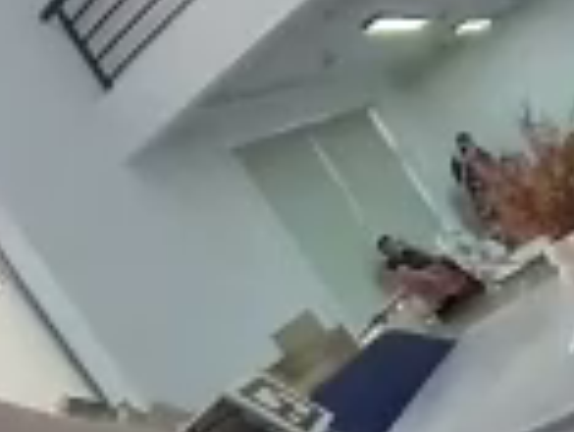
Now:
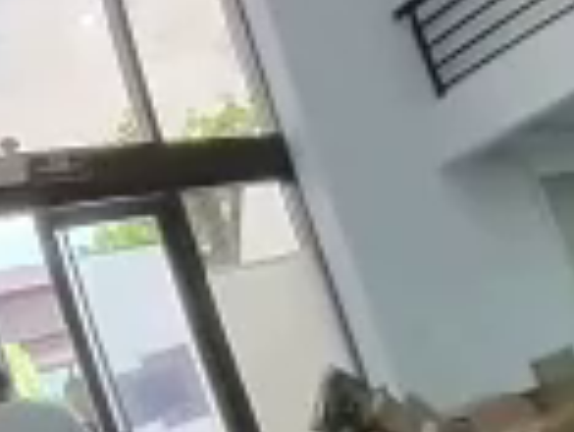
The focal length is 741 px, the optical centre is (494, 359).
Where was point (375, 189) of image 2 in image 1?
[61, 201]
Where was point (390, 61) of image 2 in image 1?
[46, 66]
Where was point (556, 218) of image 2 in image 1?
[261, 189]
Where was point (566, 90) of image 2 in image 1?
[234, 55]
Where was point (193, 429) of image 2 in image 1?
out of view
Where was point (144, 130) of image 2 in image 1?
out of view
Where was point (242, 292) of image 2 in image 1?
out of view
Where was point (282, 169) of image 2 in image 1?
out of view
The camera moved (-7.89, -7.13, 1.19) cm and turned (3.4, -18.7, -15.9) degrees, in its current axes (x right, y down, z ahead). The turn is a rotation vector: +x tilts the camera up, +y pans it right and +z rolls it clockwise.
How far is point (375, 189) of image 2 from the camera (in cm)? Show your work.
Match in image 1: (61, 201)
Lens distortion: too large to triangulate
Estimated depth ≈ 484.3 cm
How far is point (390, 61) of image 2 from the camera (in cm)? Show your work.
Match in image 1: (46, 66)
Lens distortion: too large to triangulate
Estimated depth ≈ 516.9 cm
